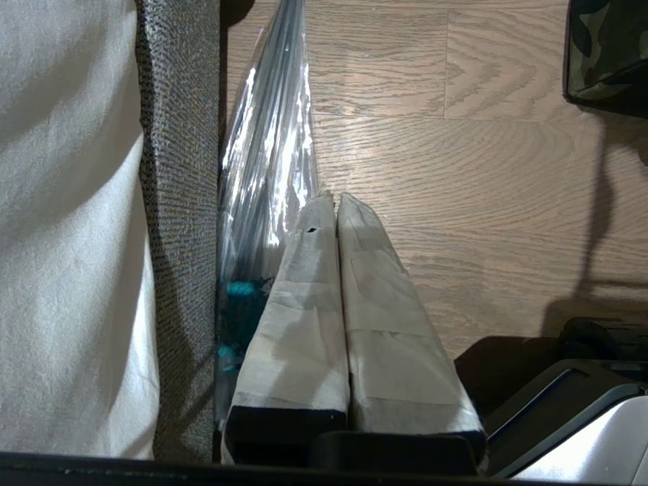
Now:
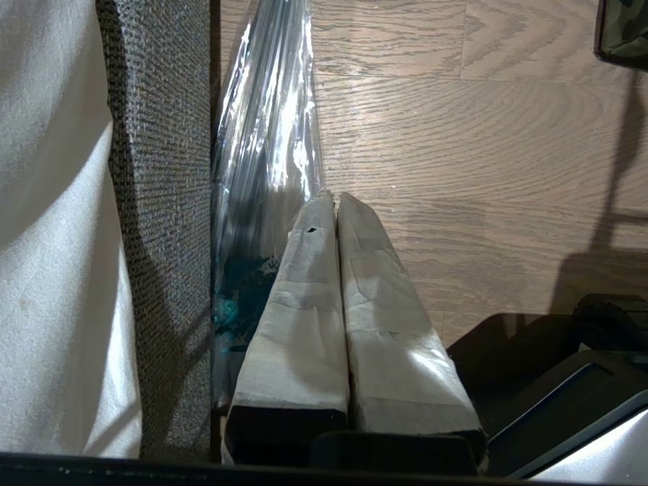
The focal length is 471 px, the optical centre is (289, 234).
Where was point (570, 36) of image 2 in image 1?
[541, 81]
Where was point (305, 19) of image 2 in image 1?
[303, 66]
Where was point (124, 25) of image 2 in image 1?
[154, 59]
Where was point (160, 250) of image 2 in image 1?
[176, 254]
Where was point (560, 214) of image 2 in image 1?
[542, 241]
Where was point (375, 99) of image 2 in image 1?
[367, 136]
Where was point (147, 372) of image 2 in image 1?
[162, 361]
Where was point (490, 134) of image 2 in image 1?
[473, 168]
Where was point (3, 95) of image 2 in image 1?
[75, 96]
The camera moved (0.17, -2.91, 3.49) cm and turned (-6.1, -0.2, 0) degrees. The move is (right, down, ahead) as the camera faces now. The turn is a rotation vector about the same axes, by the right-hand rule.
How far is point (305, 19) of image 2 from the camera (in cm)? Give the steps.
Same point in image 1: (303, 66)
Lens distortion: small
Corrected for the turn = (303, 66) rotated by (6.1, 0.2, 0) degrees = (305, 7)
Parallax in y = 7 − 19 = -12 px
Pixels from centre = 7 − 234 = -227 px
Depth = (focal length × move down − pixels from centre × move ahead) ÷ parallax = (471 × (-2.91) − (-227) × 3.49) ÷ (-12) = (-1370.61 − (-792.23)) ÷ (-12) = -578.38 ÷ (-12) = 48.2 cm
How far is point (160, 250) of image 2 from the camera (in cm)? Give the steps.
Same point in image 1: (176, 254)
Lens distortion: small
Corrected for the turn = (176, 254) rotated by (6.1, 0.2, 0) degrees = (178, 204)
Parallax in y = 204 − 250 = -46 px
Pixels from centre = 204 − 234 = -30 px
Depth = (focal length × move down − pixels from centre × move ahead) ÷ parallax = (471 × (-2.91) − (-30) × 3.49) ÷ (-46) = (-1370.61 − (-104.7)) ÷ (-46) = -1265.91 ÷ (-46) = 27.5 cm
